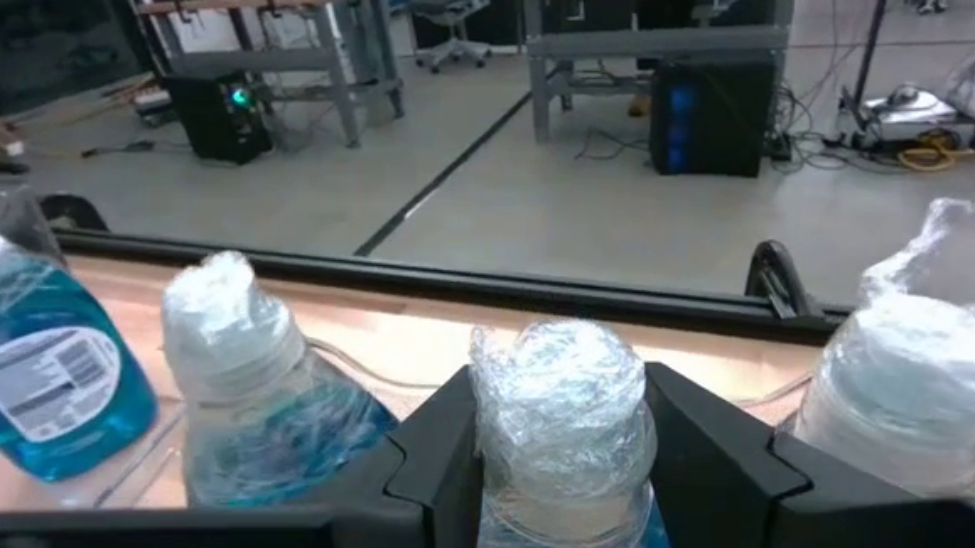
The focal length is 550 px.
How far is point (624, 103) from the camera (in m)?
3.38
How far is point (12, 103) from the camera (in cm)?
390.4
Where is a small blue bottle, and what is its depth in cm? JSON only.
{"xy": [70, 393], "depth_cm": 28.7}
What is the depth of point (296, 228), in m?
2.41
